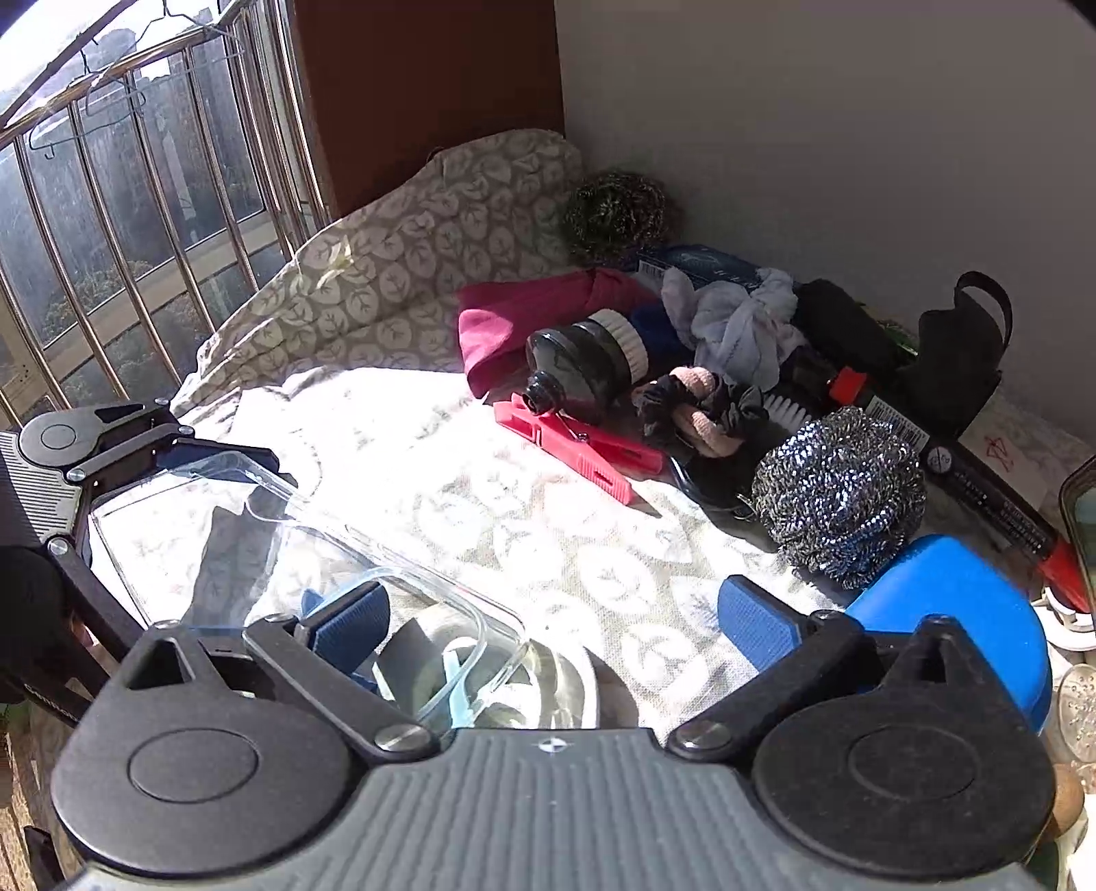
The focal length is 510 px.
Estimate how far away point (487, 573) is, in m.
0.154
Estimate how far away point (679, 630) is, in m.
0.133
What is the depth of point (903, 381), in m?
0.134
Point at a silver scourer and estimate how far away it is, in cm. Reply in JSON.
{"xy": [839, 496], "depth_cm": 11.7}
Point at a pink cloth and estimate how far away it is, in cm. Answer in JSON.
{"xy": [500, 314], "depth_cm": 20.9}
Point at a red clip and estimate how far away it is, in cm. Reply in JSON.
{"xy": [588, 449], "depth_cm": 17.4}
